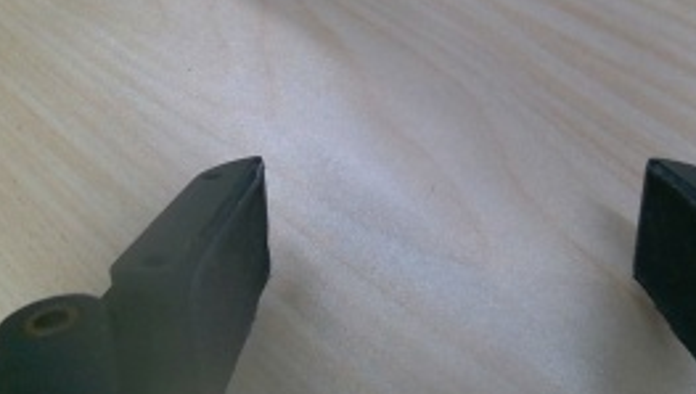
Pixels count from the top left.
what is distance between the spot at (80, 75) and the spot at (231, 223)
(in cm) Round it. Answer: 8 cm
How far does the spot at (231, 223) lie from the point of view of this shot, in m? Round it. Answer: 0.08 m
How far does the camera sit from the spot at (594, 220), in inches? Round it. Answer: 4 in
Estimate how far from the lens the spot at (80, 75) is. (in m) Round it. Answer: 0.14 m
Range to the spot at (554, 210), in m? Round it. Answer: 0.11 m
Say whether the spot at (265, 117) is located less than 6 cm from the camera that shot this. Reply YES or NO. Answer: NO
